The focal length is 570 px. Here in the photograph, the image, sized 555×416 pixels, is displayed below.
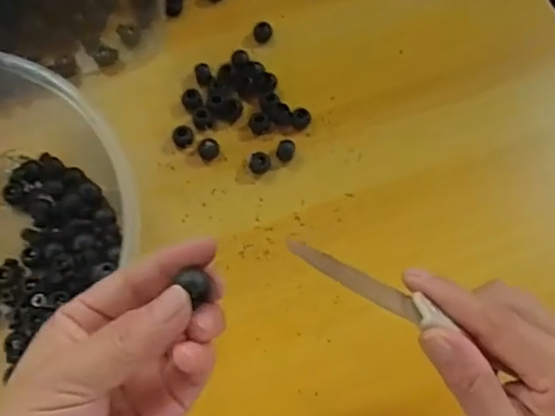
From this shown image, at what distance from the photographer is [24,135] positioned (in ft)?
1.36

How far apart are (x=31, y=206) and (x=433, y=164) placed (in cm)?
29.0

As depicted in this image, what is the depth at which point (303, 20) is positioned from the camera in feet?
1.54

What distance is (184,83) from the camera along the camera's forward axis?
0.44 metres

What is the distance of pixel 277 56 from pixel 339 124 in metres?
0.08

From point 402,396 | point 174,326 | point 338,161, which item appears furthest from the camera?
point 338,161

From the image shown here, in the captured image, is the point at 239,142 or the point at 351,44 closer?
the point at 239,142

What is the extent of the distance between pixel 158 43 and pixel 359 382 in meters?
0.30

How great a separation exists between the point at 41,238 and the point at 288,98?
0.21 metres

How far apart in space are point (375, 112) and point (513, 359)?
239 mm

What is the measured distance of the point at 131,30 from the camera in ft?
1.46

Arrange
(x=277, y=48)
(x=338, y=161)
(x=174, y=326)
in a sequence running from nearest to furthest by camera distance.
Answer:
1. (x=174, y=326)
2. (x=338, y=161)
3. (x=277, y=48)

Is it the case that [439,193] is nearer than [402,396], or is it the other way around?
[402,396]

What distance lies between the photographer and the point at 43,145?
41.3 cm

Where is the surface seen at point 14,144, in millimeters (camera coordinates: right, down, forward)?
(-193, -47, 413)

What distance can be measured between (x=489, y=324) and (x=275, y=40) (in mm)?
302

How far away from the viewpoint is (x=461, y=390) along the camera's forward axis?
0.24 m

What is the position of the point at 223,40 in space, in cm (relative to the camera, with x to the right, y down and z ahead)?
(-4.3, -13.5, 45.7)

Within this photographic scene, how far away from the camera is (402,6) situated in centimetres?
47.9

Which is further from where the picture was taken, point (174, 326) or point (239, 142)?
point (239, 142)

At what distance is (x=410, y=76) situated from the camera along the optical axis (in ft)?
1.47

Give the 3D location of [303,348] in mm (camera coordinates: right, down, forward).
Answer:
(16, 90, 363)

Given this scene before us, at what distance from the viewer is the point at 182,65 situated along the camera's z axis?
44.7cm
